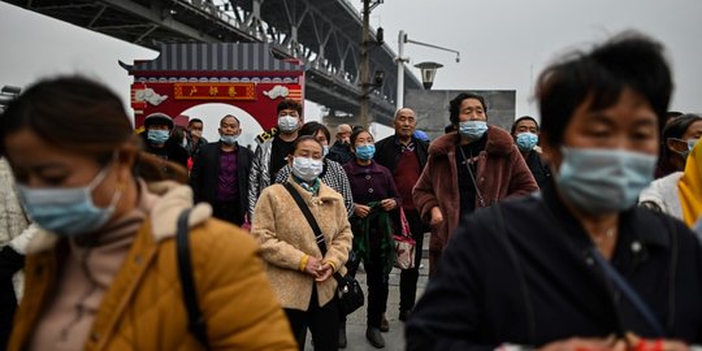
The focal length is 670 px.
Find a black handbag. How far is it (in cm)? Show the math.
Position in the image: (343, 282)
Edge pixels: (290, 183), (356, 308)
Apparent span = sqrt((356 - 290)**2 + (308 - 183)**2) = 141 px
True span ~ 73.1 cm
Depth = focal length * true span / apparent span = 670 * 73.1 / 141 = 347.4 cm
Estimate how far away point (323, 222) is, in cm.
344.4
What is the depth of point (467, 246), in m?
1.908
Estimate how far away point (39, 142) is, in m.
1.855
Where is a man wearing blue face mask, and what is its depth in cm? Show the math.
Position in the image: (467, 172)
Edge pixels: (430, 273), (484, 99)
Apparent span = sqrt((484 - 430)**2 + (273 - 99)**2) = 182 px
True span ~ 101.3 cm
Depth = focal length * true span / apparent span = 670 * 101.3 / 182 = 372.9 cm
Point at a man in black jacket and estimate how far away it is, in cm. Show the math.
Position in the image: (406, 181)
Edge pixels: (403, 108), (406, 319)
Apparent span = sqrt((406 - 403)**2 + (319 - 108)**2) = 211 px
True span ~ 155.7 cm
Depth = focal length * true span / apparent span = 670 * 155.7 / 211 = 494.4 cm
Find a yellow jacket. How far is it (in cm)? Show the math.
Position in the image: (300, 241)
Edge pixels: (294, 182), (304, 310)
Apparent span = sqrt((304 - 294)**2 + (310 - 182)**2) = 128 px
True span ~ 63.7 cm
Depth = focal length * true span / apparent span = 670 * 63.7 / 128 = 333.4 cm
